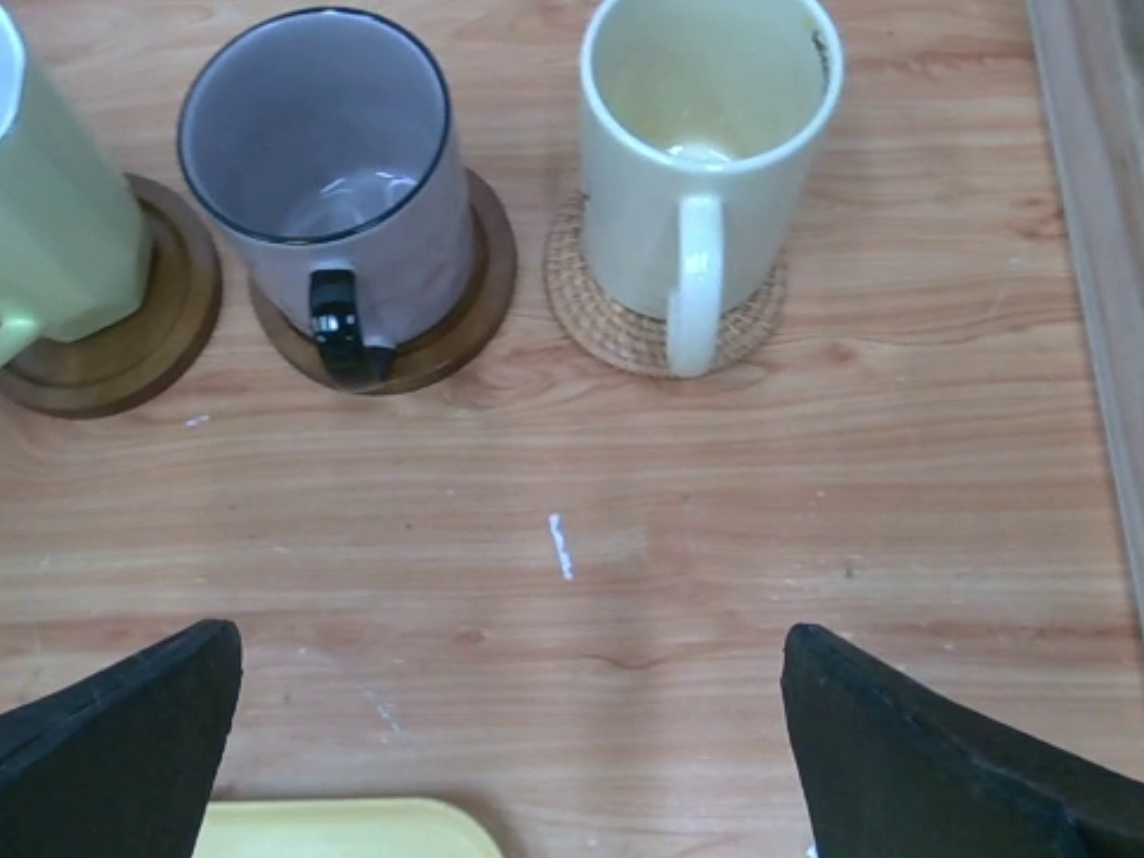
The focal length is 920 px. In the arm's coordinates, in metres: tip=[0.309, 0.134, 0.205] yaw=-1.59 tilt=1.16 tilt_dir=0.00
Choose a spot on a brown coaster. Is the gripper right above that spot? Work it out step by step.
Brown coaster: pixel (436, 355)
Where the gripper would land: (557, 736)
Error right in the image ≈ -0.047 m
Error up in the image ≈ 0.145 m
Image right, in the arm's axes = (cos(yaw), sin(yaw)) = (cos(-1.59), sin(-1.59)) = (-0.019, -1.000)
Image up, in the arm's axes = (-sin(yaw), cos(yaw)) = (1.000, -0.019)
Move = error right × image right + error up × image up = -0.047 × (-0.019, -1.000) + 0.145 × (1.000, -0.019) = (0.146, 0.044) m
New position = tip + move = (0.309, 0.134) + (0.146, 0.044) = (0.455, 0.178) m
Length of the move = √(0.146² + 0.044²) = 0.152 m
Lined up (within 0.02 m)? 0.152 ≥ 0.02, so no
